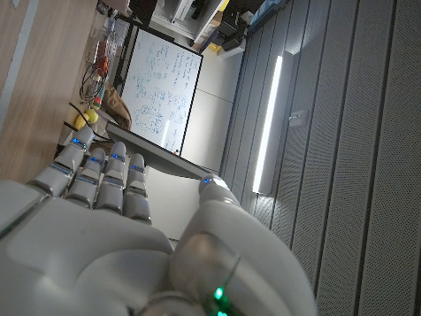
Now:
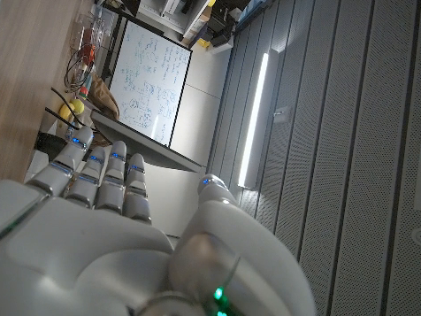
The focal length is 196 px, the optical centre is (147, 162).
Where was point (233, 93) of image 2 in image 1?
[246, 96]
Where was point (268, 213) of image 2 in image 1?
[285, 220]
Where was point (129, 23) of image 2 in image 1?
[140, 31]
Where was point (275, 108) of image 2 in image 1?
[290, 112]
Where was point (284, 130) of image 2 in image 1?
[300, 134]
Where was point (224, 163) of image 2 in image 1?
[237, 168]
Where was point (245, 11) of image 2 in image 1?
[257, 13]
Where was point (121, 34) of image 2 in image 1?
[132, 41]
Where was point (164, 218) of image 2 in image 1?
[175, 224]
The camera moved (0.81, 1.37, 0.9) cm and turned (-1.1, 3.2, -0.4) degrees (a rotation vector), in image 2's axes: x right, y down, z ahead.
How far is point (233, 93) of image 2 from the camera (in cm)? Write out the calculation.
Same point in image 1: (246, 96)
Lens distortion: small, but non-square pixels can throw off triangulation
Depth ≈ 248.5 cm
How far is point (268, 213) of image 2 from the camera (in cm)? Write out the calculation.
Same point in image 1: (285, 220)
Lens distortion: small
Corrected for the turn = (285, 220) rotated by (1.1, -3.2, 0.4) degrees = (268, 215)
Parallax in y = 215 - 213 = 2 px, too small to triangulate
Depth ≈ 159.6 cm
